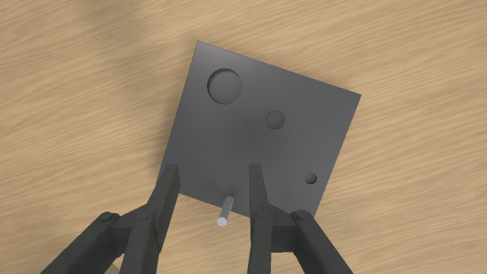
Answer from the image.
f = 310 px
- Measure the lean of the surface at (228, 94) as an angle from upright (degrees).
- 90°
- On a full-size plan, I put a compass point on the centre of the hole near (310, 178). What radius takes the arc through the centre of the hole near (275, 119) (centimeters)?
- 7 centimetres
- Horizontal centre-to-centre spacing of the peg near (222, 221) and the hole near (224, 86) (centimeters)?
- 11 centimetres
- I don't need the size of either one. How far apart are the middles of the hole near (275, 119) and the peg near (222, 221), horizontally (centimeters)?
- 9 centimetres
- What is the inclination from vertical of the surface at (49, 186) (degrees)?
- 90°
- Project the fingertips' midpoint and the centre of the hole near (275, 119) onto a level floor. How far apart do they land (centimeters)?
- 4 centimetres
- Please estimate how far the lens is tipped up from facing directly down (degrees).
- 9°
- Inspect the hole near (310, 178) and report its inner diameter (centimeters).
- 1 centimetre
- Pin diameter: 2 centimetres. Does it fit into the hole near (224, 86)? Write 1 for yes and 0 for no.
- 1
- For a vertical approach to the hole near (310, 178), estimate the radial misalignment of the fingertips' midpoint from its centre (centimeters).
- 8 centimetres
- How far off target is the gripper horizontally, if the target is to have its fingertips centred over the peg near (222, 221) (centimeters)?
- 6 centimetres
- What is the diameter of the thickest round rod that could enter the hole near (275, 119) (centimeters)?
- 2 centimetres
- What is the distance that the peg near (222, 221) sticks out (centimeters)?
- 5 centimetres
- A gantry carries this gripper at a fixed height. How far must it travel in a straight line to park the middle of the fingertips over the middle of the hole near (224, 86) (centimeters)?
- 5 centimetres
